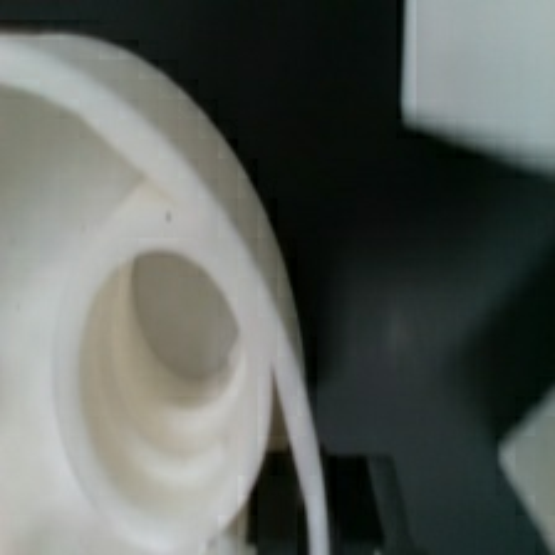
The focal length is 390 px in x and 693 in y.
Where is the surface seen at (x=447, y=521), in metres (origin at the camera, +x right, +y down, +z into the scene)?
(0.046, 0.039, 0.110)

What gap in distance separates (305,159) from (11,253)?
0.075 meters

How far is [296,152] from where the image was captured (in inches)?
3.39

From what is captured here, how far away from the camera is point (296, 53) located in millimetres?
82

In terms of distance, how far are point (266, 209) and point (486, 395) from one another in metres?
0.065

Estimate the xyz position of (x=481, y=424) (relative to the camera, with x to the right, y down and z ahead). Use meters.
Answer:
(0.053, 0.023, 0.105)

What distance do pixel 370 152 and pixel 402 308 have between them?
0.078 feet

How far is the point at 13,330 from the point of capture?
0.102m

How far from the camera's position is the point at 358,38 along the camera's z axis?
8.3 cm

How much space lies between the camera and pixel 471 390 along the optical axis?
0.336 feet

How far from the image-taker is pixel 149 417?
0.103 metres

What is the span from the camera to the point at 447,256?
0.094 metres

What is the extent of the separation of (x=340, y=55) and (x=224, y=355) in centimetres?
5.4

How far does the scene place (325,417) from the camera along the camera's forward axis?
100 millimetres

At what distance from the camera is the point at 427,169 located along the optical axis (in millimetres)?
90

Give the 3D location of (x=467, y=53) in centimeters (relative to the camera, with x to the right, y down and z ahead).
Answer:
(3.2, -2.1, 6.7)

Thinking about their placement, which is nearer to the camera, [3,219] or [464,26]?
[464,26]

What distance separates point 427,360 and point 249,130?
0.055m

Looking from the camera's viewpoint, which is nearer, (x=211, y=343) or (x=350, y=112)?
(x=350, y=112)

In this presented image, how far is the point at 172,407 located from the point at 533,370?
0.096 m
